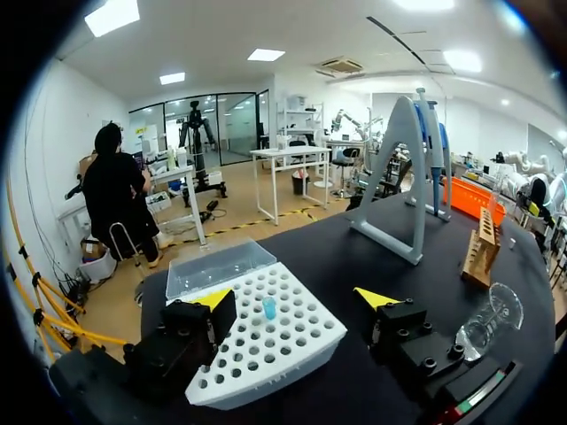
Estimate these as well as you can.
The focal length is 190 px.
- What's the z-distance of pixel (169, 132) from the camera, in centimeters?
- The camera is 406.4 cm from pixel (169, 132).
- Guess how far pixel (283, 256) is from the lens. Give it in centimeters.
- I'd estimate 31.0 cm.
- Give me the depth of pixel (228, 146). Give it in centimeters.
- 514.1 cm.
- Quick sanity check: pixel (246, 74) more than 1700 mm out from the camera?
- Yes.
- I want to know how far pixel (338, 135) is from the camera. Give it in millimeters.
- 4761 mm, roughly.
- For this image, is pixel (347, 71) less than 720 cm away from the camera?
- Yes.
